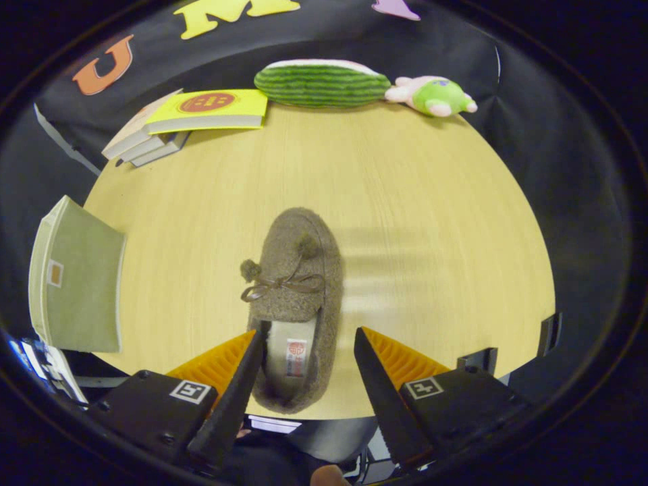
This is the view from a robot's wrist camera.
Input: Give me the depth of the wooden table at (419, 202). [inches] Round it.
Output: 12 in.
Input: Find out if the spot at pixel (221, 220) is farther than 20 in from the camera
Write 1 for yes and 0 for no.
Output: 0
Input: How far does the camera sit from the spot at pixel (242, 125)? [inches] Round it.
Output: 15 in.
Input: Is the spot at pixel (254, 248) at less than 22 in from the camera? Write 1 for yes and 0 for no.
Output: 1
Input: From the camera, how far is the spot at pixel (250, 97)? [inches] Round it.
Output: 16 in.
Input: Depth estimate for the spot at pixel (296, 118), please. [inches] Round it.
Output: 16 in.
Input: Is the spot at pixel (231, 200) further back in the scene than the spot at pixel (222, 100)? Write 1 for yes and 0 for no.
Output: 0
